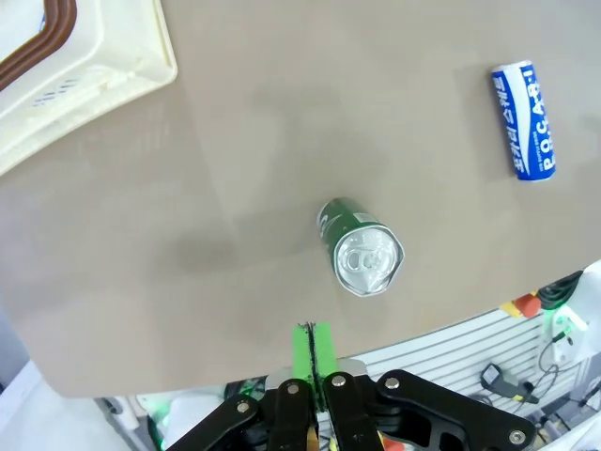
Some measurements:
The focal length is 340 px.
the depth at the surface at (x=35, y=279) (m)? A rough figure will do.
approximately 0.33 meters

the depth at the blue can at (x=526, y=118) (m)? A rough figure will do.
approximately 0.30 meters

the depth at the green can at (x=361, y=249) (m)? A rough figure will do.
approximately 0.23 meters

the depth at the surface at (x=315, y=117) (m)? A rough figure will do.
approximately 0.32 meters

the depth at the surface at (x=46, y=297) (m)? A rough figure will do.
approximately 0.34 meters

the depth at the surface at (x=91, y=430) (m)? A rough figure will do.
approximately 1.10 meters

